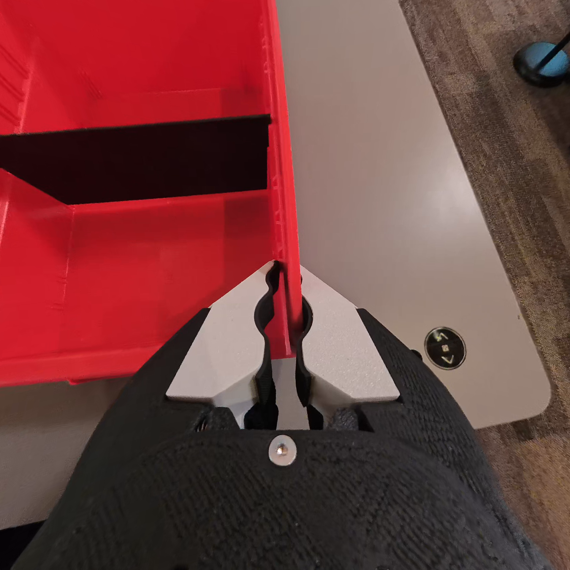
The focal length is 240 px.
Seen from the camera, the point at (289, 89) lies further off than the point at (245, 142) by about 10cm.
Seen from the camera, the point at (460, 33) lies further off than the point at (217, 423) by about 112cm.
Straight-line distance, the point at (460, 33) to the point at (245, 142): 176cm.
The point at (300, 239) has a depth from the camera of 22cm.
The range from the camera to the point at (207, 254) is 21cm.
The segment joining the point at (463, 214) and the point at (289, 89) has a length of 22cm.
